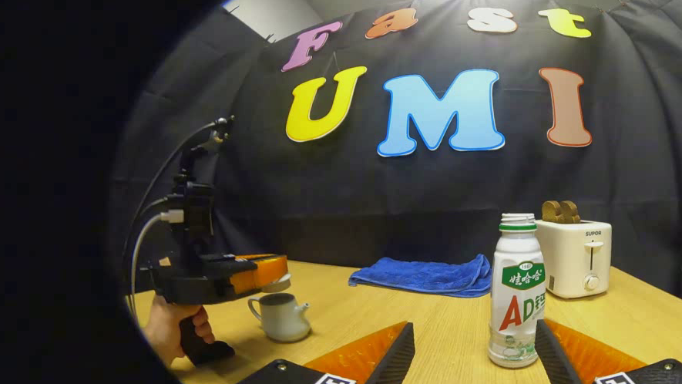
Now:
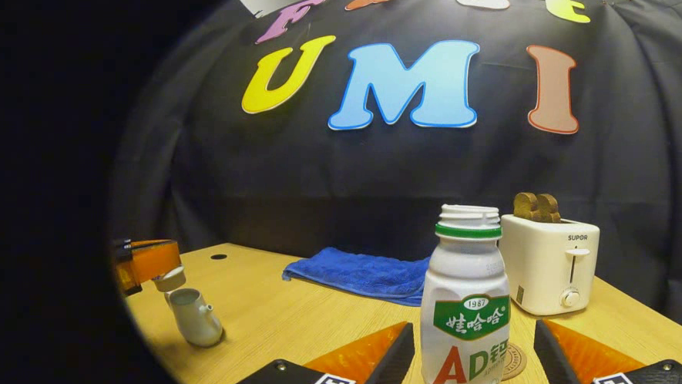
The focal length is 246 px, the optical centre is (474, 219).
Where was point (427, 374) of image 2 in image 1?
[494, 323]
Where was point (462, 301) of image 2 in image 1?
[518, 265]
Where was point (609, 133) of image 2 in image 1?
[618, 141]
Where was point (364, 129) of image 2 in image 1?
[410, 155]
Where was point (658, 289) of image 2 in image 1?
[674, 276]
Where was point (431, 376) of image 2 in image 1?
[498, 324]
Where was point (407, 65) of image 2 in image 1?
[439, 96]
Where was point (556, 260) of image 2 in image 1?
[577, 252]
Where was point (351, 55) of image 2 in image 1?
[386, 86]
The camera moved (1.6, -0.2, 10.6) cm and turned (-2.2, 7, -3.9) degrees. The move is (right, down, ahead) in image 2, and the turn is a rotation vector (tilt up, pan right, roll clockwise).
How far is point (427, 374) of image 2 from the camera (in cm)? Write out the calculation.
In image 1: (494, 323)
Lens distortion: too large to triangulate
Depth by eye ≈ 12.9 cm
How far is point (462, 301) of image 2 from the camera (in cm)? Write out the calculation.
In image 1: (518, 265)
Lens distortion: too large to triangulate
Depth by eye ≈ 11.5 cm
